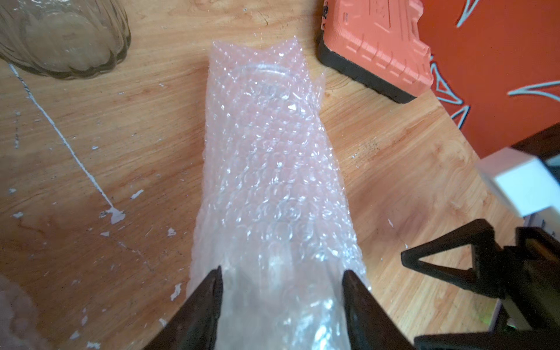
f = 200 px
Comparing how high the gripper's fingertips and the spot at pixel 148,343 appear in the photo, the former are higher.
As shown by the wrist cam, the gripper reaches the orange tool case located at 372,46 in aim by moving up.
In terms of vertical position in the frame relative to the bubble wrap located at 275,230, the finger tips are further down.
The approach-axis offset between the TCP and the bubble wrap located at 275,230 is 2 cm.
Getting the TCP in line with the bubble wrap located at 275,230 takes 0 cm left and 1 cm up.
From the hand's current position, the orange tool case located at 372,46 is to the right.
